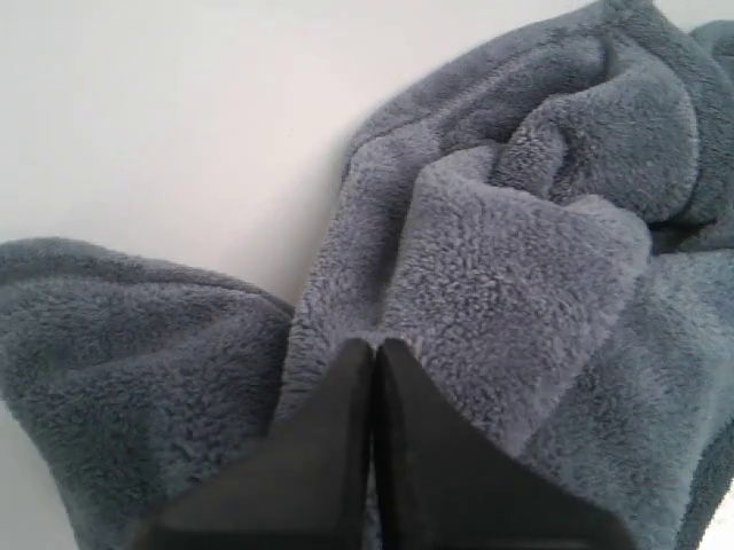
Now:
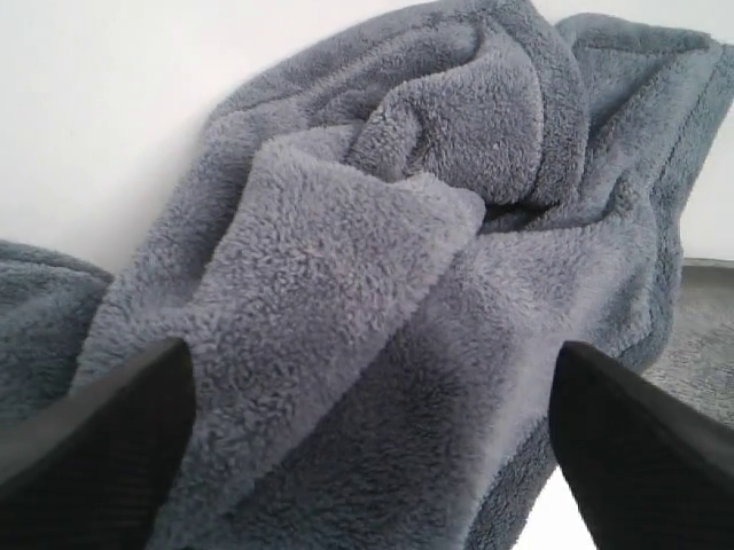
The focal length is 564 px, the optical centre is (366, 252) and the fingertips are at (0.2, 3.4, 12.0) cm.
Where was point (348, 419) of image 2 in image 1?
[542, 444]
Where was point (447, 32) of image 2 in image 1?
[573, 48]
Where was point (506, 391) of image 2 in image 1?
[701, 420]
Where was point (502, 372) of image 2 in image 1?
[697, 401]
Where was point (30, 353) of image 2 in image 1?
[235, 372]
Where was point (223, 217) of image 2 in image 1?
[381, 241]
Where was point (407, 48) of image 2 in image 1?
[534, 66]
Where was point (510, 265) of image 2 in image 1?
[691, 288]
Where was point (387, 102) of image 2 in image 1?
[530, 122]
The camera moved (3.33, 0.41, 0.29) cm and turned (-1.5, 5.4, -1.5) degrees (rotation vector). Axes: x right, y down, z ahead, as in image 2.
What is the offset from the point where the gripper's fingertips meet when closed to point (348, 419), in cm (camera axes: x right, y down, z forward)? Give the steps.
Same point in image 1: (542, 444)
Lens distortion: small
Without the rotation = (542, 444) rotated by (1.5, -5.4, 1.5) degrees = (479, 427)
Parallax in x = 479 − 348 = 131 px
Pixels from centre = 479 − 366 = 113 px
Depth = (focal length × move right − pixels from centre × move ahead) ÷ parallax = (564 × 3.33 − 113 × 0.29) ÷ 131 = (1878.12 − 32.77) ÷ 131 = 1845.35 ÷ 131 = 14.1 cm
Right of the camera = (x − centre x) × depth ÷ focal length = (348 − 366) × 14.1 ÷ 564 = -0.4 cm
Down from the camera = (y − centre y) × depth ÷ focal length = (419 − 252) × 14.1 ÷ 564 = 4.2 cm
Offset = (right, down, depth) − fingertips = (-0.4, 4.2, 14.1) − (0.2, 3.4, 12.0) = (-0.6, 0.8, 2.1) cm
Between the fingers? no
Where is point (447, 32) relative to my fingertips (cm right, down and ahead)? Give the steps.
Same point in image 1: (573, 48)
Lens distortion: small
Without the rotation = (573, 48) rotated by (1.5, -5.4, 1.5) degrees = (521, 42)
Parallax in x = 521 − 447 = 74 px
Pixels from centre = 521 − 366 = 155 px
Depth = (focal length × move right − pixels from centre × move ahead) ÷ parallax = (564 × 3.33 − 155 × 0.29) ÷ 74 = (1878.12 − 44.95) ÷ 74 = 1833.17 ÷ 74 = 24.8 cm
Right of the camera = (x − centre x) × depth ÷ focal length = (447 − 366) × 24.8 ÷ 564 = 3.6 cm
Down from the camera = (y − centre y) × depth ÷ focal length = (32 − 252) × 24.8 ÷ 564 = -9.7 cm
Offset = (right, down, depth) − fingertips = (3.6, -9.7, 24.8) − (0.2, 3.4, 12.0) = (3.4, -13.1, 12.8) cm
Between the fingers? no
